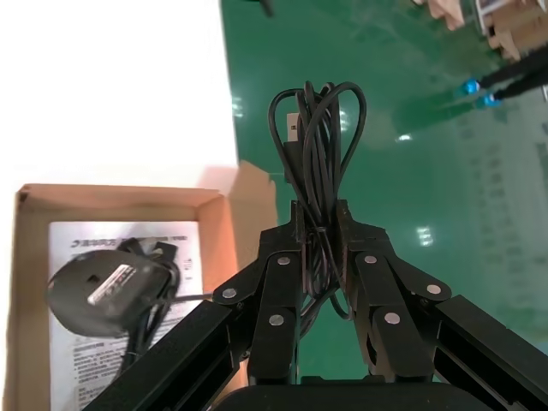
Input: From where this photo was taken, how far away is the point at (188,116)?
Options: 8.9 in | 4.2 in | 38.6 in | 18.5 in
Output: 18.5 in
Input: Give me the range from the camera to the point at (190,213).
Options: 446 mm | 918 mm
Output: 446 mm
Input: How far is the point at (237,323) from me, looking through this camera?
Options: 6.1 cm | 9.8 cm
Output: 9.8 cm
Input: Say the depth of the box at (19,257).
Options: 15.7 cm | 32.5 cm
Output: 32.5 cm
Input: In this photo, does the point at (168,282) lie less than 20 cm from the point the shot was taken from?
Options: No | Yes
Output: No
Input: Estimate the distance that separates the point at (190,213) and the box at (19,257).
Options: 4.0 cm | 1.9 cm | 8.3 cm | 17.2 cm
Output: 17.2 cm
